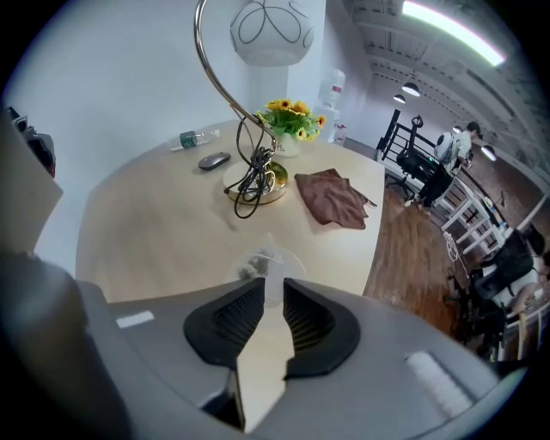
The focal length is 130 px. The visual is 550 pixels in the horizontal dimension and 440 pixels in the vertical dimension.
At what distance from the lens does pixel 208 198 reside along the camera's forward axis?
0.862ft

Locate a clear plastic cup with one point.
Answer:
(266, 261)

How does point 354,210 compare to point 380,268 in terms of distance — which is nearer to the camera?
point 354,210

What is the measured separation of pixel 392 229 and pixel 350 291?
5.346 feet

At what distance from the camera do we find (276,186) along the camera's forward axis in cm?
26.2

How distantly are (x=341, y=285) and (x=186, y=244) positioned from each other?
0.830ft

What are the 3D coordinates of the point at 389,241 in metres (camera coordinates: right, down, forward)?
(1.212, 0.254, 1.104)

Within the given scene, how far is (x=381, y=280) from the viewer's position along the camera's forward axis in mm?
854

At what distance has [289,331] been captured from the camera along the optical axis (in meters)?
0.127

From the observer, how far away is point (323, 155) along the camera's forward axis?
1.402ft

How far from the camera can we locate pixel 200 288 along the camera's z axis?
0.152 meters

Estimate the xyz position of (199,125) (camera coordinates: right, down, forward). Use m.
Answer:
(-0.485, -0.592, 0.661)

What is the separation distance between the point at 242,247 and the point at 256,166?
14.6 cm

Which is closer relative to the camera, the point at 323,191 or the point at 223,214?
the point at 223,214

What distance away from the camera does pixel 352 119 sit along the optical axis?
3145mm

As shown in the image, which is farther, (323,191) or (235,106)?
(323,191)

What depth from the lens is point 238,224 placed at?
0.224 m

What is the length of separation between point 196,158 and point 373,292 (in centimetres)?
137.9
